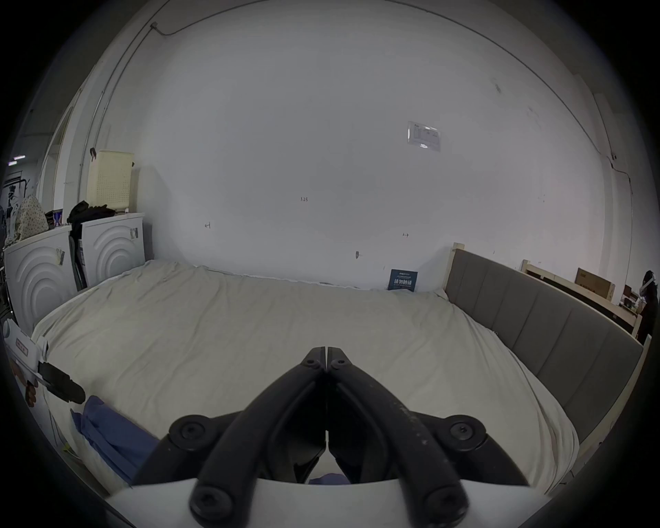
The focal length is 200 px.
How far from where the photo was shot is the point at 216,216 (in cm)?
107.2

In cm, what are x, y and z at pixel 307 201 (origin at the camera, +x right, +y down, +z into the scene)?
(-12.6, -34.8, 104.6)

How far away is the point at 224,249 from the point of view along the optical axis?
1125 mm

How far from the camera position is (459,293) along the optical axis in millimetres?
876

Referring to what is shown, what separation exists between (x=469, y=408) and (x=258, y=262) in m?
1.194

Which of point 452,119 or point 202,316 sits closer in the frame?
point 202,316

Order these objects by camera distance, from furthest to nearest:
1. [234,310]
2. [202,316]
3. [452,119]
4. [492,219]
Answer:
[492,219], [452,119], [234,310], [202,316]

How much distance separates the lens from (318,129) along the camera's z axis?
93.5 centimetres

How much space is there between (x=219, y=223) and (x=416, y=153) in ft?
4.178

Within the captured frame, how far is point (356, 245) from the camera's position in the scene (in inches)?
43.46

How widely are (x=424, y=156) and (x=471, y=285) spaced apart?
2.541 feet

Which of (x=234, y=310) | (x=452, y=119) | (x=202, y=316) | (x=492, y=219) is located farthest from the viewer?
(x=492, y=219)

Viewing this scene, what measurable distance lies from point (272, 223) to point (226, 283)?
0.429m

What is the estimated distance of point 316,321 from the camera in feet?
2.253

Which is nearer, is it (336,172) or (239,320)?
(239,320)

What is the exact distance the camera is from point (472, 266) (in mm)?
815

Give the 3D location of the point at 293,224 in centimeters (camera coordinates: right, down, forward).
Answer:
(-20.6, -22.6, 107.9)

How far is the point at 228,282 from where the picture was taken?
2.939 feet

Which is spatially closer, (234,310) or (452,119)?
(234,310)

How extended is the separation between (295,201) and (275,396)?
107.7 cm

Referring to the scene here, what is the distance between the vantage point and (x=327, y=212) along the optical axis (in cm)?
106.1

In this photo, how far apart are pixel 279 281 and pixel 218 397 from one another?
0.749m

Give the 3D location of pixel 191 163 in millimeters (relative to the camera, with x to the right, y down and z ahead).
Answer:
(-934, -683, 979)
